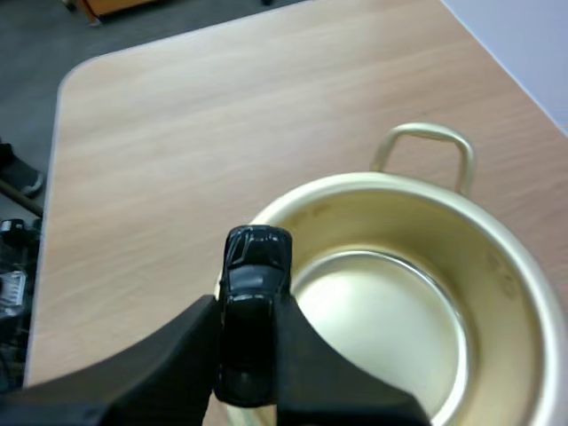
The depth of the point at <301, 351> is 7.4 cm.
Comparing how far the point at <195, 94> and the point at <11, 140> are from the camera, the farther is the point at <11, 140>.
Relative to the camera, the point at <166, 145> is deeper than the point at <531, 214> by 7.7 cm.
From the lens, the point at <23, 136> is about 142.7 cm away.
Seen from the camera, the point at <147, 61> lies at a depth of 39.8 cm.
The real-world distance between the point at <166, 145> and the point at <531, 214> is approximately 31.3 cm.
